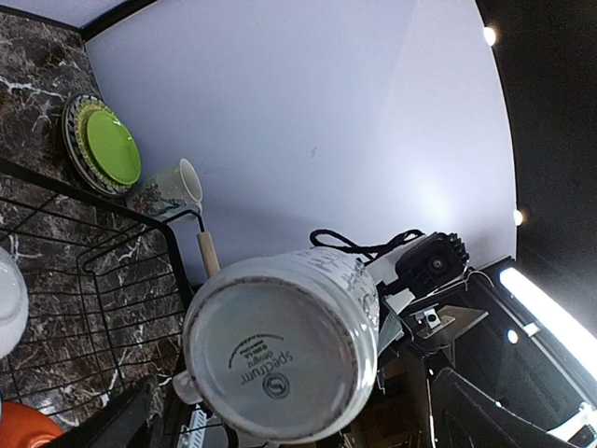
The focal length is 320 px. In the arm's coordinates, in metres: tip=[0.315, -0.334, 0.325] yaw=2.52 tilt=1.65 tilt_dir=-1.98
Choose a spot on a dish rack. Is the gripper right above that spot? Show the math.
Dish rack: pixel (103, 345)
Going straight down, the gripper lands: left of the image
Error right in the image ≈ 0.055 m
Error up in the image ≈ 0.257 m
Image right, in the arm's axes = (cos(yaw), sin(yaw)) = (cos(2.52), sin(2.52)) = (-0.813, 0.582)
Image up, in the arm's axes = (-sin(yaw), cos(yaw)) = (-0.582, -0.813)
Move = error right × image right + error up × image up = 0.055 × (-0.813, 0.582) + 0.257 × (-0.582, -0.813) = (-0.194, -0.177) m
New position = tip + move = (0.315, -0.334) + (-0.194, -0.177) = (0.121, -0.511) m
Distance to move = √((-0.194)² + (-0.177)²) = 0.263 m
Lined up (within 0.02 m)? 0.263 ≥ 0.02, so no
